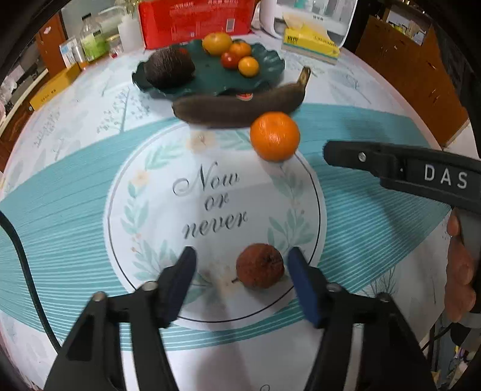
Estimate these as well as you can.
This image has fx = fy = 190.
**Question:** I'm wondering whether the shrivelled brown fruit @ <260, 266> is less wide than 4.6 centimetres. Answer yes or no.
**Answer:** Yes.

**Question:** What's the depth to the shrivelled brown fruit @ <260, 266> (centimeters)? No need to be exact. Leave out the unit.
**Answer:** 11

